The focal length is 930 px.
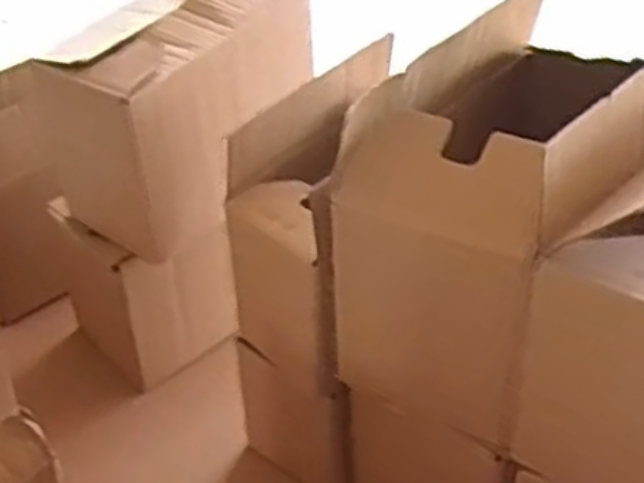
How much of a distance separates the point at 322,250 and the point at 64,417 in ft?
1.538

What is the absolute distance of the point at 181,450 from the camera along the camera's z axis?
2.771ft

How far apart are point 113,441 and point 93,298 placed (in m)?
0.198

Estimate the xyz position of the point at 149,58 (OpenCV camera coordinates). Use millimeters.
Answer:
(-141, -148, 763)

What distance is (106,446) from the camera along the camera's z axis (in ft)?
2.613

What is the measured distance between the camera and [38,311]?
3.259 feet

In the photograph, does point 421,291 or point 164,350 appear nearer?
point 421,291

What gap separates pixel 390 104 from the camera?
590 millimetres

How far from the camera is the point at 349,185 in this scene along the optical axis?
577mm

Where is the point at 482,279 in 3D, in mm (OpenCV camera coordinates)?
(96, 25, 590)

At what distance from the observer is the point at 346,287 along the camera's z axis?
61.8 centimetres

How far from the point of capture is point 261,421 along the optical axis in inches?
31.03

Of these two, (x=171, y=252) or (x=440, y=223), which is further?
(x=171, y=252)

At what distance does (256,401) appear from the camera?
0.784 metres

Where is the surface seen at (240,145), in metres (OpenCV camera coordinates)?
(-0.060, -0.068, 0.679)

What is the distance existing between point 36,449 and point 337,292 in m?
0.239

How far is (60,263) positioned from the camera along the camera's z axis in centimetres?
97.0

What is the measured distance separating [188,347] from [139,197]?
232 mm

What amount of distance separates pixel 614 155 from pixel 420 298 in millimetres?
139

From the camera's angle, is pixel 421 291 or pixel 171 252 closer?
pixel 421 291

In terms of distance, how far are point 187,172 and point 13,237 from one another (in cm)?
25.5
